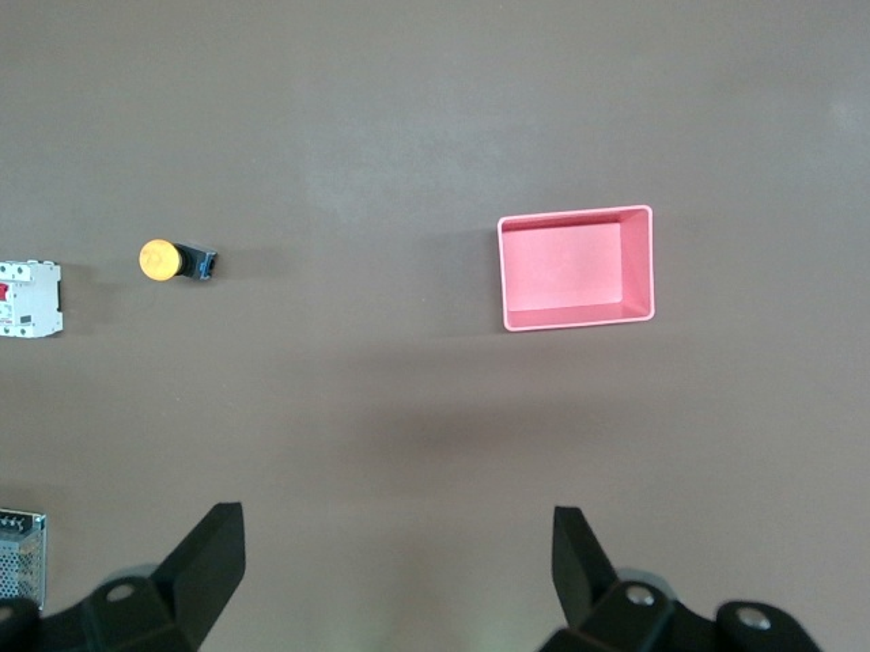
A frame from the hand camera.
How far is it from the yellow button @ column 158, row 257 over to the pink bin @ column 575, row 265, in cm? Digits only.
=> 41.7
How wide does the hand have to open to take the yellow button @ column 158, row 257, in cm? Digits only.
=> 4.1
